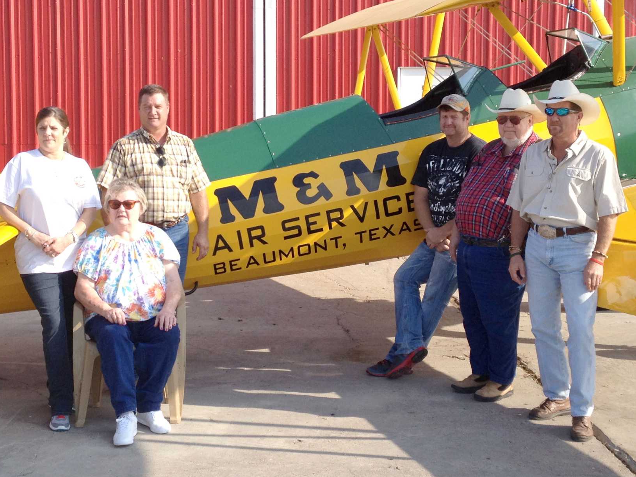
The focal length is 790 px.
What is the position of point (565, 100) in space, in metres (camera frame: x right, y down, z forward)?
(1.10, -0.61, 3.54)

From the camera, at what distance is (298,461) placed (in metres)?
3.43

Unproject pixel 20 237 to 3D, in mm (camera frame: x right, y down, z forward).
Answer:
(-1432, -7, 3807)

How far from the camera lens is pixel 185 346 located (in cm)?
425

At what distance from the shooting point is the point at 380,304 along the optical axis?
6625 mm

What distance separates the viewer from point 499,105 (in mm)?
4194

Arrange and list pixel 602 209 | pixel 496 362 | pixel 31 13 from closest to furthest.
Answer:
pixel 602 209 < pixel 496 362 < pixel 31 13

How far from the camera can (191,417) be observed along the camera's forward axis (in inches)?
157

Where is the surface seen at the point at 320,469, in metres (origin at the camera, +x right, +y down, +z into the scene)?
(0.01, 0.97, 3.35)

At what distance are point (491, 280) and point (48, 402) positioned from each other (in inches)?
94.5

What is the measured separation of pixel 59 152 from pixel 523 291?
2.42m

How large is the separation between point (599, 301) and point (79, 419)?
2.67m

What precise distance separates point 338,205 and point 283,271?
49 centimetres

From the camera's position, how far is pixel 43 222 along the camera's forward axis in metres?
3.77

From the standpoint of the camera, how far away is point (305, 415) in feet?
13.1

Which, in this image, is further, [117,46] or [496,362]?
[117,46]

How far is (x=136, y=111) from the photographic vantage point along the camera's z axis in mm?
9284

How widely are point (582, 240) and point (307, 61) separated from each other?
6.46 m

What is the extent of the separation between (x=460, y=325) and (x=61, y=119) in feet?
11.2

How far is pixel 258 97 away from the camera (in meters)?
9.50

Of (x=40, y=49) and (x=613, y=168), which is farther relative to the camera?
(x=40, y=49)

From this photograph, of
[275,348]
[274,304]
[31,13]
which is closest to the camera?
[275,348]
